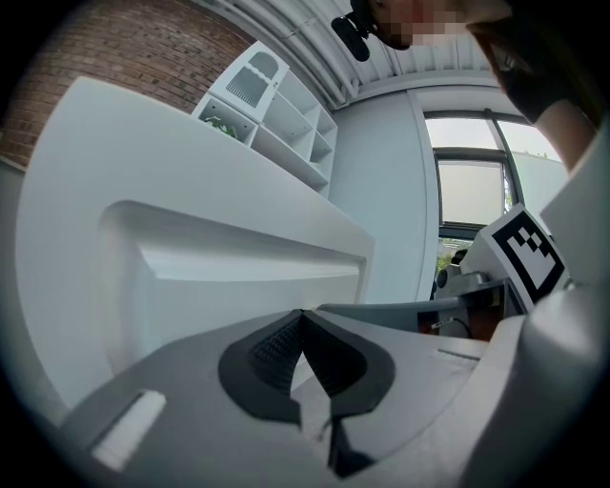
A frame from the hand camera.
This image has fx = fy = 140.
In this image, the depth of the surface at (409, 150) is roughly 1.04 m.
The distance of the surface at (425, 151) from the surface at (254, 162) is about 1.60 m.
The difference in camera distance, the surface at (425, 151) minus the surface at (209, 303), is 0.86 m.
